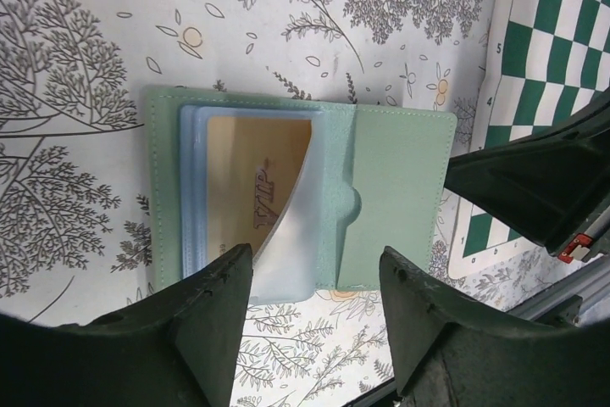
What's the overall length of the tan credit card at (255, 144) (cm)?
Approximately 5.9 centimeters.

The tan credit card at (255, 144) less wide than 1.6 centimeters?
No.

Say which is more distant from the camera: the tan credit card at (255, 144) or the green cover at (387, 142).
The green cover.

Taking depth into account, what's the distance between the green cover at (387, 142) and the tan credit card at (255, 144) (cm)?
Approximately 7.0 centimeters.

